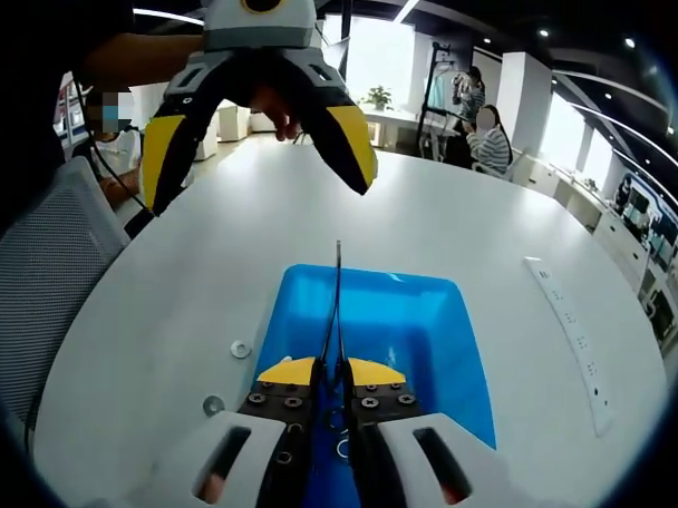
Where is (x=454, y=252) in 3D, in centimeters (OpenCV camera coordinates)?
(14.8, -0.2, 27.7)

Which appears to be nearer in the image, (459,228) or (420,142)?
(459,228)

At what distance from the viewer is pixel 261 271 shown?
0.22m

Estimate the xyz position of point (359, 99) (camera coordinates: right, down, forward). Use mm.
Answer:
(277, -1999, 2574)

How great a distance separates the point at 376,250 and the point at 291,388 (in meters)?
0.20

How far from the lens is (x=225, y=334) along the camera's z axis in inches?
6.41

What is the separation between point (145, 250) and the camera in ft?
0.73

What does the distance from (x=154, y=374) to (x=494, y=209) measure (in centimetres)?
58.0

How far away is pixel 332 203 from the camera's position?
345 mm

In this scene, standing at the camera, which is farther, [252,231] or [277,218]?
[277,218]

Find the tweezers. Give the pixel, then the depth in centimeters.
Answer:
(338, 299), 16.3 centimeters

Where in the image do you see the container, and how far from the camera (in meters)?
(422, 316), 0.176 meters

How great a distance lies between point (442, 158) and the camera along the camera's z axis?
1972 mm

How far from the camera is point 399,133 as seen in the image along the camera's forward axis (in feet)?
7.96

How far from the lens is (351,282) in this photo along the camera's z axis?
0.522 ft

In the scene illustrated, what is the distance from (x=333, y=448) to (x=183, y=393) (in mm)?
109

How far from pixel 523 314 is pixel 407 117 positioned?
226.6 cm

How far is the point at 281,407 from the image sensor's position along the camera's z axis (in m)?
0.07

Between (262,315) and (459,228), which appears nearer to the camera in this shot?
(262,315)
